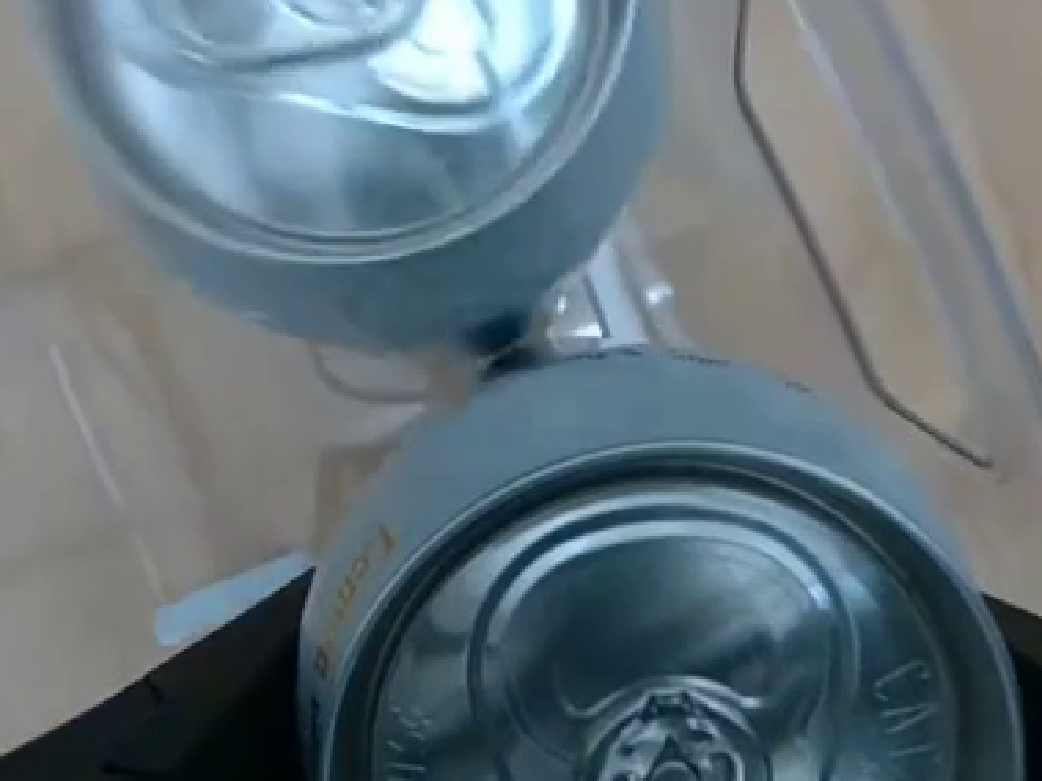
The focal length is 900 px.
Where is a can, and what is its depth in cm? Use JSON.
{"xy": [663, 727], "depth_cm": 6.7}
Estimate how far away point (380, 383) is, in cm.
20.8
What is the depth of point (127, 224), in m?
0.20
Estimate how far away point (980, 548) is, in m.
0.21
